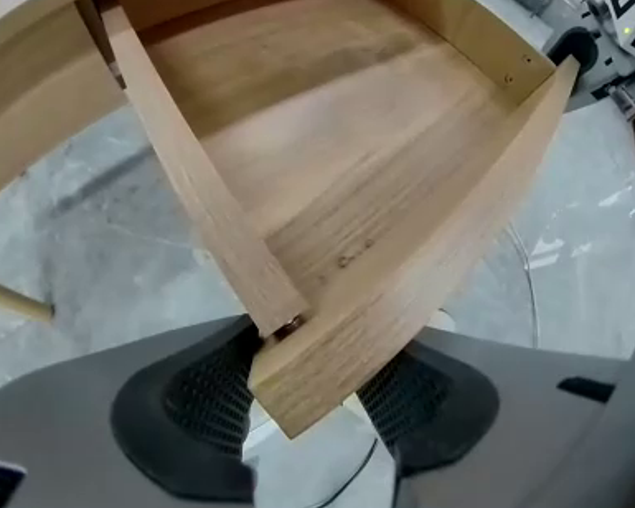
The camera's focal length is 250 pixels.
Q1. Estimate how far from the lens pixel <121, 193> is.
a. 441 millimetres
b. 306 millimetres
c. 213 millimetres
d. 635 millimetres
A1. a. 441 millimetres

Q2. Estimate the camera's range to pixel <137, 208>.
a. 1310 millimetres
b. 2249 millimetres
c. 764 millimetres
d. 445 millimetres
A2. d. 445 millimetres

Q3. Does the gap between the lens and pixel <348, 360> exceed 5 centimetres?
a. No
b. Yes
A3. b. Yes

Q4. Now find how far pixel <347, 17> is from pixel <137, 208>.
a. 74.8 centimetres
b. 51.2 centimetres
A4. b. 51.2 centimetres

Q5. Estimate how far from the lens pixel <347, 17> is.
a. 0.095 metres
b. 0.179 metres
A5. b. 0.179 metres

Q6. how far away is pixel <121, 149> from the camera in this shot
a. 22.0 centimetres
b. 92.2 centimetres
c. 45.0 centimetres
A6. c. 45.0 centimetres

